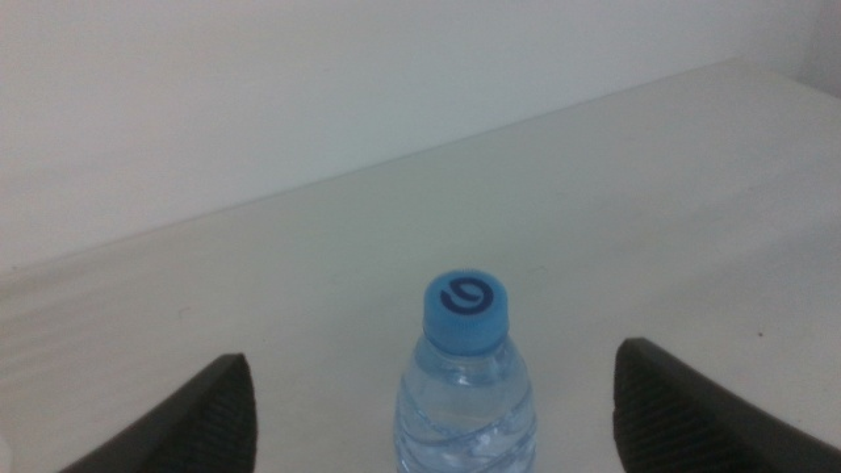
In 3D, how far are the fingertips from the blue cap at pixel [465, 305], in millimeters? 93
